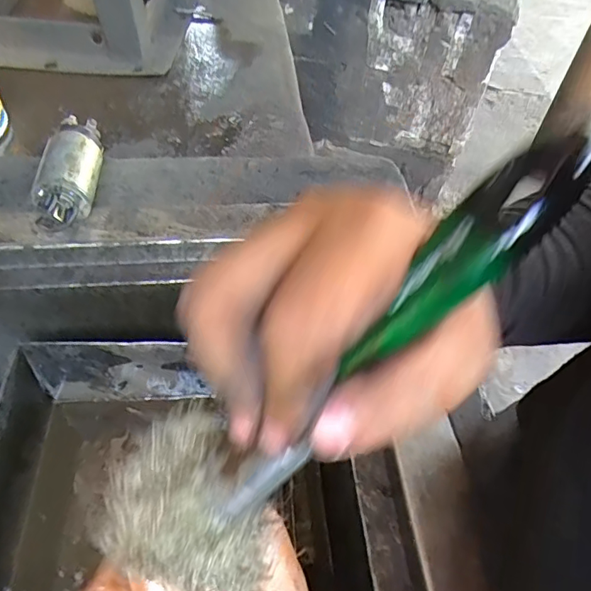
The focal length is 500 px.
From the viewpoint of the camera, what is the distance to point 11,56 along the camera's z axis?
0.922m

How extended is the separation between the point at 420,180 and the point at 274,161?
1155 millimetres

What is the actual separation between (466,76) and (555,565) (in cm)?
140.5

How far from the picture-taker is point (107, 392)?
1.883 feet

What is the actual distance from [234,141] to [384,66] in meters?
0.790

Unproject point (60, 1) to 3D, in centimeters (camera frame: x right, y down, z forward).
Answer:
(-50.5, -63.1, 107.8)

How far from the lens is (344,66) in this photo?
1.457 m

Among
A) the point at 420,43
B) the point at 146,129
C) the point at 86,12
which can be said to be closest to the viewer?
the point at 146,129

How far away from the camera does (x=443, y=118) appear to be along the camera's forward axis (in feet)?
4.737

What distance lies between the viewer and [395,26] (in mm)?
1307

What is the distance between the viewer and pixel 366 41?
1375mm

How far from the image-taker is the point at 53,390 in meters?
0.562

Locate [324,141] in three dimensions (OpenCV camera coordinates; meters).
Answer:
(0.095, -0.501, 1.630)

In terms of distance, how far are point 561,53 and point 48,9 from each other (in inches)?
90.65

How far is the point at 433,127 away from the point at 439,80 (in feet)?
0.443

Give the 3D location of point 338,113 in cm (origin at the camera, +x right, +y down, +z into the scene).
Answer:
(13.4, -56.8, 156.8)

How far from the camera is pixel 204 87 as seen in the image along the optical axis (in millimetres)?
902

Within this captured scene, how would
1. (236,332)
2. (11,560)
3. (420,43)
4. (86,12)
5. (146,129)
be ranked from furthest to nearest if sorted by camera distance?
(420,43)
(86,12)
(146,129)
(11,560)
(236,332)

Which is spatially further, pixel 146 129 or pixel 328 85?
pixel 328 85

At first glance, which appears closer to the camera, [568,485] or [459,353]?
[459,353]

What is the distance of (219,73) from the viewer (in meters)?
0.939

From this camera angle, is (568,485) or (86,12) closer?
(568,485)

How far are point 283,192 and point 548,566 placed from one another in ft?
1.404
